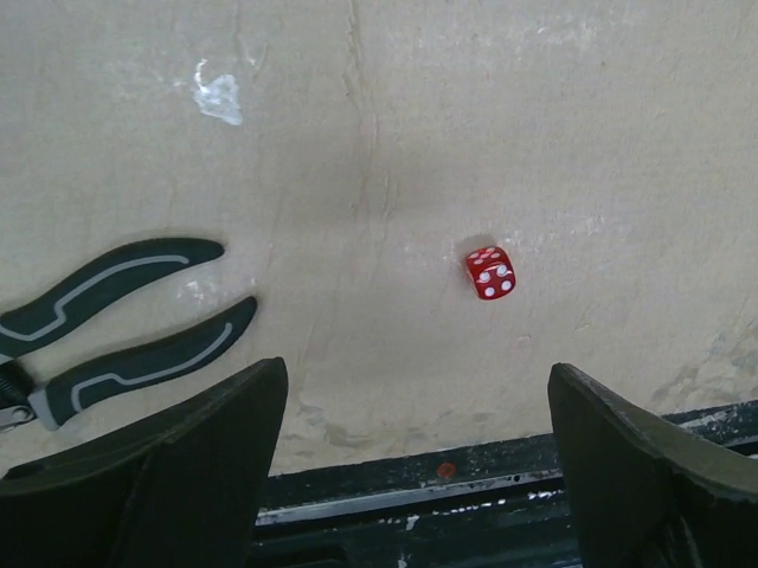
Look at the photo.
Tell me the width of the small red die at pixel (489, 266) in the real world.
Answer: 1.7 cm
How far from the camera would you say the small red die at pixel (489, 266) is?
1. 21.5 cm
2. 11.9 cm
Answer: 1.
